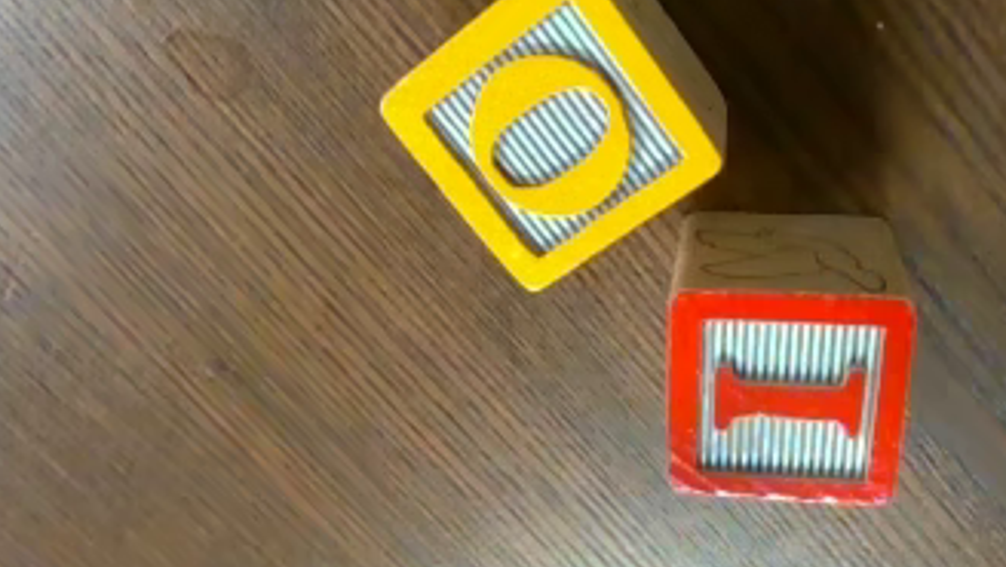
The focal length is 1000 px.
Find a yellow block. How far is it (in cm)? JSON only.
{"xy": [575, 38], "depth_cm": 11.2}
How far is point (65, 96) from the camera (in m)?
0.158
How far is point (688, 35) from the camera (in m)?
0.139
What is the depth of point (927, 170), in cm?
14.2
